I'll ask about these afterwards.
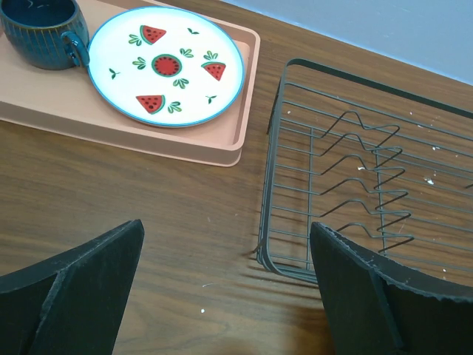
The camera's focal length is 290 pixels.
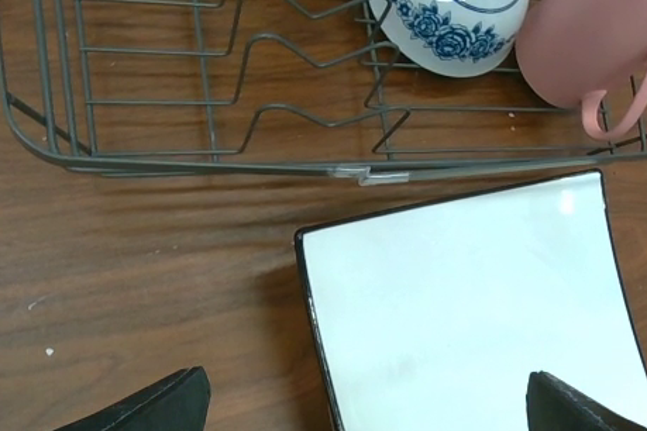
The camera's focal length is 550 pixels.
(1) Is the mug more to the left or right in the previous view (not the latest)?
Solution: left
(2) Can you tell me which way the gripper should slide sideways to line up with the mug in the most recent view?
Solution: right
